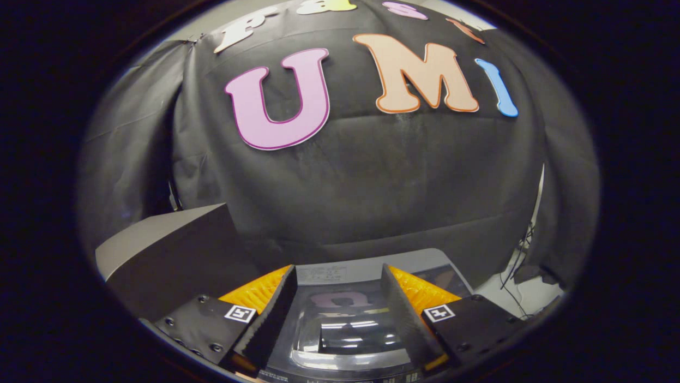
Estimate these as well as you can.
**Is the surface at [423, 197] out past 0.7 m from the camera?
A: Yes
B: No**
B

**Please compute the straight-line distance between the surface at [423, 197] and the surface at [488, 205].
A: 1.00 m
B: 0.26 m
C: 0.51 m**
B

**Is the surface at [485, 255] or is the surface at [240, 283] the farther one from the camera?
A: the surface at [485, 255]
B: the surface at [240, 283]**
A

**I'd like to know which is nearer the camera: the surface at [283, 259] or the surface at [303, 113].
A: the surface at [303, 113]
B: the surface at [283, 259]**
A

**Is it more than 0.29 m from the camera to the surface at [259, 100]?
A: Yes
B: No**
A

**Tell me if the surface at [488, 205] is beyond 0.3 m from the camera.
A: Yes
B: No**
A

